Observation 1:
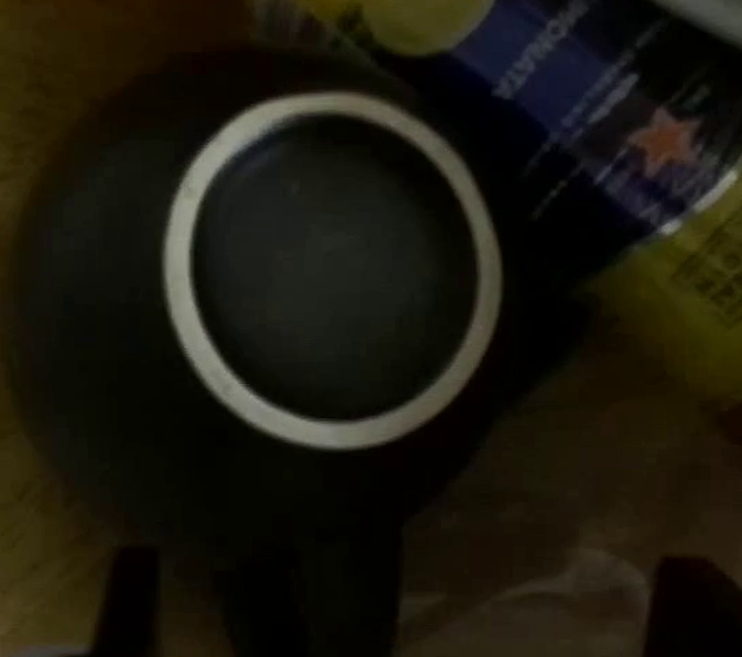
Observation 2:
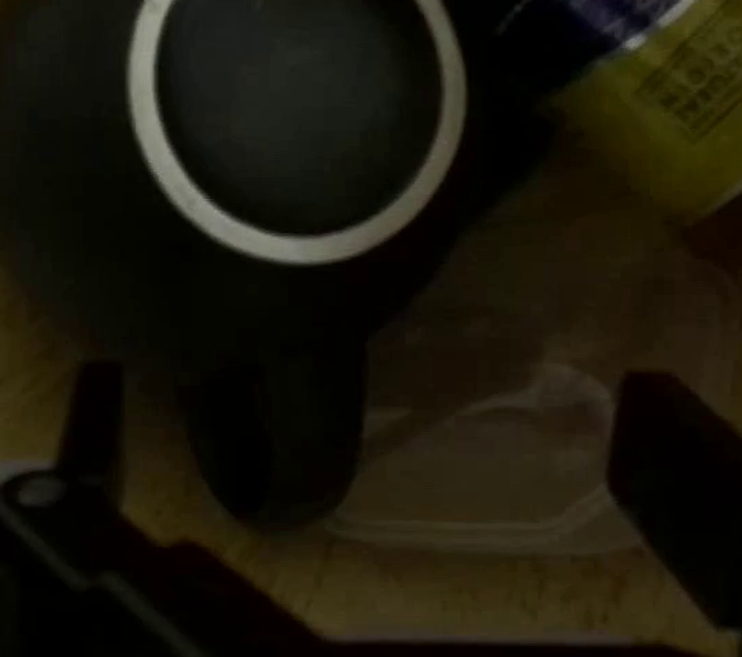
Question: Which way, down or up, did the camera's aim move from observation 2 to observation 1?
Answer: up

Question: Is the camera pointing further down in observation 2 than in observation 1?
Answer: yes

